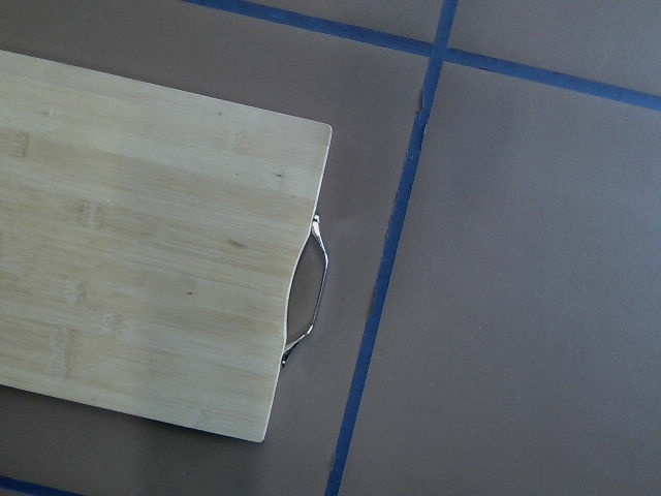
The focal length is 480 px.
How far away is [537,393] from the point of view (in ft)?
1.204

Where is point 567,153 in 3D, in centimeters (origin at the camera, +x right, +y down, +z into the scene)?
(17.7, -7.0, 35.7)

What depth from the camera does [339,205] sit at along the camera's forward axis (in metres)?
0.358

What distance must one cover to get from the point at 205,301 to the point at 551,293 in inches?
10.25

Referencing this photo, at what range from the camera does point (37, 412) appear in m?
0.363

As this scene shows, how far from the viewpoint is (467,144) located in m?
0.356

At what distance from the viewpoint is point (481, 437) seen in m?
0.369

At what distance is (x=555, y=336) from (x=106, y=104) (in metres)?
0.376

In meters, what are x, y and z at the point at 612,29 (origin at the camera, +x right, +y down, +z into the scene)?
(0.209, -0.160, 0.351)

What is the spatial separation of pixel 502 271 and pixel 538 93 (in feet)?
0.443

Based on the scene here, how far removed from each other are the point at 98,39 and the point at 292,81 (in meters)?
0.147

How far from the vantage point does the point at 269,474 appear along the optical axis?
36.7 centimetres

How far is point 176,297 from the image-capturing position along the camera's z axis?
0.348 metres

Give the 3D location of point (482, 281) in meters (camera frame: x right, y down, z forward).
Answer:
(0.116, 0.027, 0.362)

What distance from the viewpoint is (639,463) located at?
0.369 meters

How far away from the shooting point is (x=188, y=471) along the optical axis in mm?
366

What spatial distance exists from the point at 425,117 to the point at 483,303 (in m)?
0.147

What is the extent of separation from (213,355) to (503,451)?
23.5cm
